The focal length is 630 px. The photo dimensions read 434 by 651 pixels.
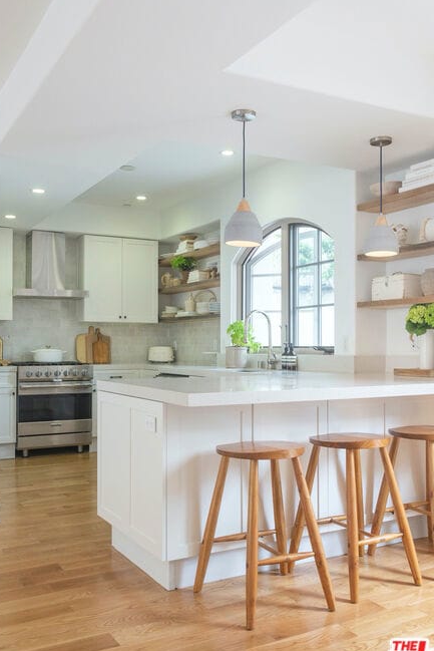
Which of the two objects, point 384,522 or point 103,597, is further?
point 384,522

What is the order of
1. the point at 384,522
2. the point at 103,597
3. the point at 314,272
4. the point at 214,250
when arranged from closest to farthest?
the point at 103,597 < the point at 384,522 < the point at 314,272 < the point at 214,250

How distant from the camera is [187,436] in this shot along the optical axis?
9.20 feet

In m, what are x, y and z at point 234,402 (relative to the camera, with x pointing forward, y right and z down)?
(2.63, 0.07, 0.32)

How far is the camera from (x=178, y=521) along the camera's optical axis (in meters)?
2.76

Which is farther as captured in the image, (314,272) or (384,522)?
(314,272)

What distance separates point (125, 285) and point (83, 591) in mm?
4716

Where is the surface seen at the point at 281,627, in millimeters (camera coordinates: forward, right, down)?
(2396, 244, 1148)

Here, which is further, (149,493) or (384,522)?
(384,522)

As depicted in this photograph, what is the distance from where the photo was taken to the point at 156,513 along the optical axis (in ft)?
9.12

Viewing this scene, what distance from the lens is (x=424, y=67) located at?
338cm

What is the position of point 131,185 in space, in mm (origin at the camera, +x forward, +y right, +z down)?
(6205, -828, -1364)

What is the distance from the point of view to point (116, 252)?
715 cm

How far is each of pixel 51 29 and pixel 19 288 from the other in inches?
175

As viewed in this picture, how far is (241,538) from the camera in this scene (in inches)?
110

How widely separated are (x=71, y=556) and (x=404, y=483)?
179 centimetres

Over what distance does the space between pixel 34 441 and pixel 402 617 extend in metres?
4.54

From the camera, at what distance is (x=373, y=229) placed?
355 centimetres

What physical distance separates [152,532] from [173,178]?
3898 mm

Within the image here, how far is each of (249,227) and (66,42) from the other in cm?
130

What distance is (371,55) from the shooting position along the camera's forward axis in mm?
3204

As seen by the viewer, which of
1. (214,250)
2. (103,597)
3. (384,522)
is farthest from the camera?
(214,250)

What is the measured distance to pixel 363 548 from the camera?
3245 mm
